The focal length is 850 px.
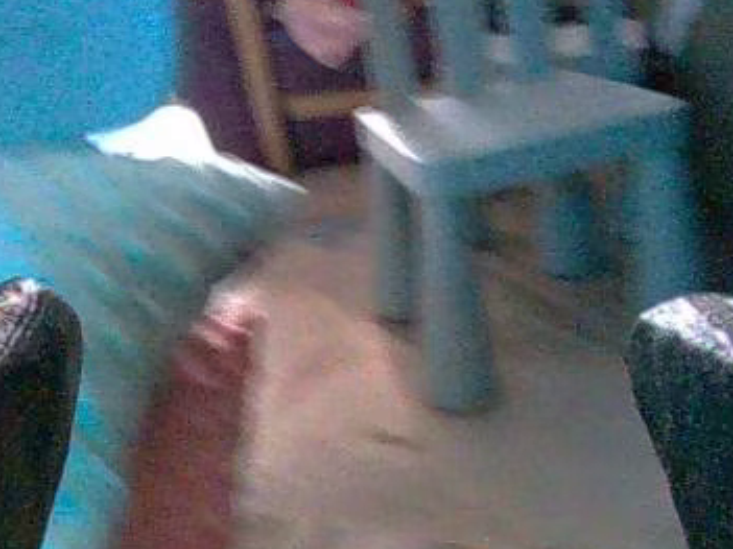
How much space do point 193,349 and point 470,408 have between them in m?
0.676

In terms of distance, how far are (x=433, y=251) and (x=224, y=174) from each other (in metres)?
0.570

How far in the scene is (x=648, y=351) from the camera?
0.330 ft

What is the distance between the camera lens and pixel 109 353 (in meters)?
0.246

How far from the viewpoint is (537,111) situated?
98.0cm

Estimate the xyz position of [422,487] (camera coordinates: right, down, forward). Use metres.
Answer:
(0.056, 0.217, 0.871)

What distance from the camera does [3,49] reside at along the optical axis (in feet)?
1.298

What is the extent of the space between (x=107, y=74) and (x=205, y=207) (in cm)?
10.7

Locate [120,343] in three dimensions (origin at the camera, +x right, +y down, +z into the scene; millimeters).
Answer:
(-75, 21, 253)

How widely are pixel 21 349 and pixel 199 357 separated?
25.9 centimetres

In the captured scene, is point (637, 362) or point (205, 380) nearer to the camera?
point (637, 362)

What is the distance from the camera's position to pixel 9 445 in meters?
0.077

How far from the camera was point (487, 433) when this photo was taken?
0.939m

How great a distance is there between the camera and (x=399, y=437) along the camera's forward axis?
947 millimetres

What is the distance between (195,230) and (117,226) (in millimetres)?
42

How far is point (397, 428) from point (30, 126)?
0.644 m

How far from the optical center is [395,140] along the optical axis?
99.7 cm

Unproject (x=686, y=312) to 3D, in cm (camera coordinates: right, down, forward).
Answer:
(3.5, 0.4, 9.7)

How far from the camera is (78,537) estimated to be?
0.200 m
